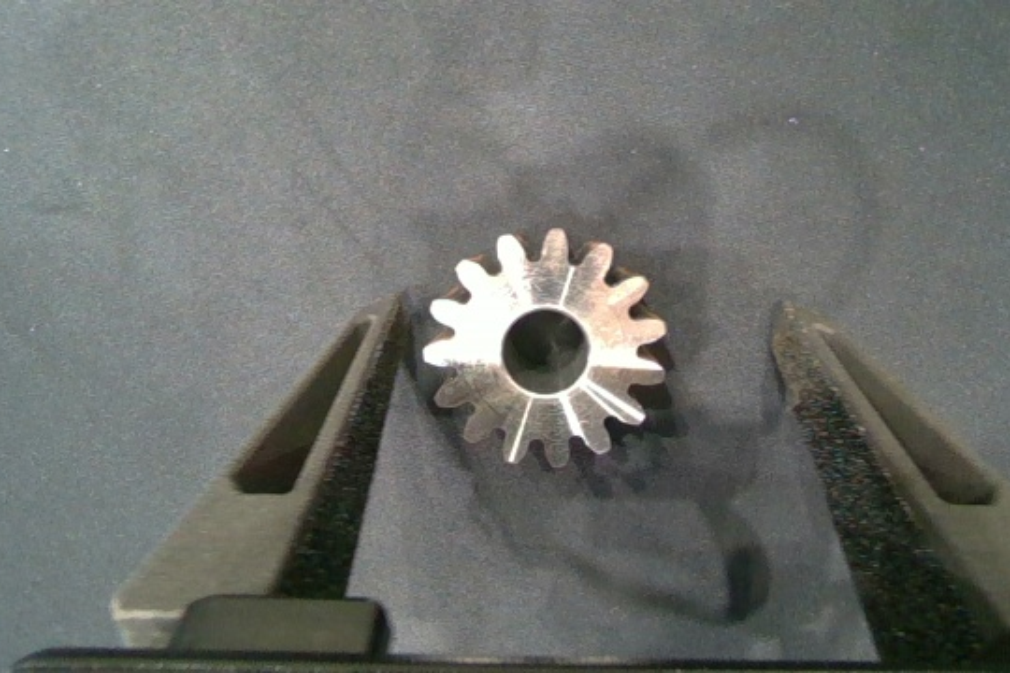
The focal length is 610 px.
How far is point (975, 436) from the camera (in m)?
0.134
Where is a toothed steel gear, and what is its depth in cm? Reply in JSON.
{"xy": [545, 357], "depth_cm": 12.0}
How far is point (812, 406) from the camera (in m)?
0.103
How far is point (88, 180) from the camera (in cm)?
12.5
